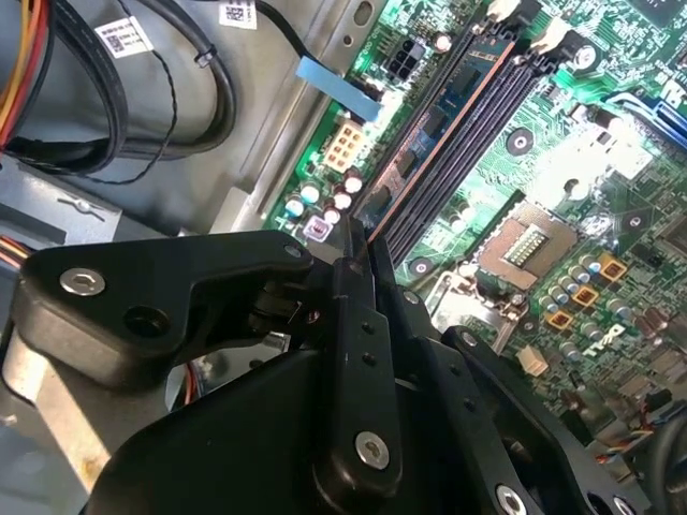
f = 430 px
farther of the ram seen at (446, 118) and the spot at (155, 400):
The ram seen at (446, 118)
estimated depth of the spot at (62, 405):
0.063 m
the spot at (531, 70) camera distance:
0.165 m
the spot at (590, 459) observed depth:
0.086 m
